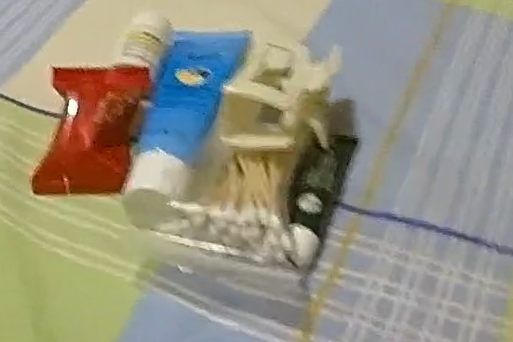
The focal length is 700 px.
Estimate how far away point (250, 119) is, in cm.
30.4
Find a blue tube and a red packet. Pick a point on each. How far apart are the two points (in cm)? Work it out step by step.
Blue tube: pixel (196, 66), depth ≈ 36.6 cm
Red packet: pixel (88, 155), depth ≈ 32.5 cm
Difference in the image plane ≈ 7.1 cm
Depth difference = 36.6 − 32.5 = 4.1 cm
Distance = √(difference in the image plane² + depth difference²) = √(7.1² + 4.1²) = 8.2 cm
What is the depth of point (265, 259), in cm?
27.6
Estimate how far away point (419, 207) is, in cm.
30.5
